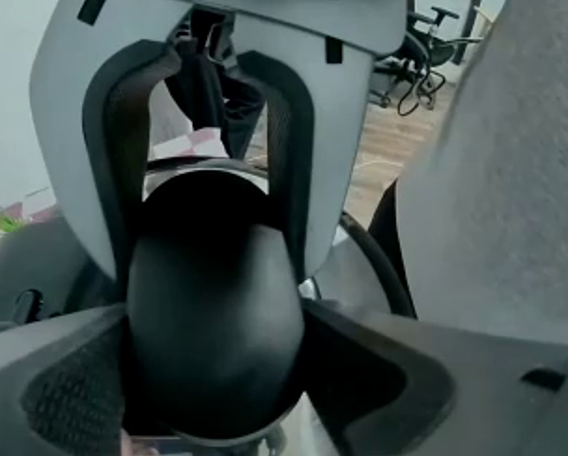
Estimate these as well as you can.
Question: Work out how far the spot at pixel column 98, row 68 is from the spot at pixel column 397, row 346.
[A] 10.3 inches [B] 4.7 inches [C] 6.9 inches [D] 15.3 inches
Answer: B

Question: how far apart the spot at pixel column 116, row 397 and the spot at pixel column 249, row 380
[A] 0.7 inches [B] 1.5 inches
Answer: B

Question: If I'm looking through this camera, how far away is the spot at pixel column 266, row 15?
[A] 3.0 inches [B] 20.6 inches [C] 10.9 inches [D] 5.7 inches
Answer: A

Question: From where this photo was taken, how far away is the spot at pixel column 98, row 68?
[A] 1.6 inches [B] 2.8 inches
Answer: B

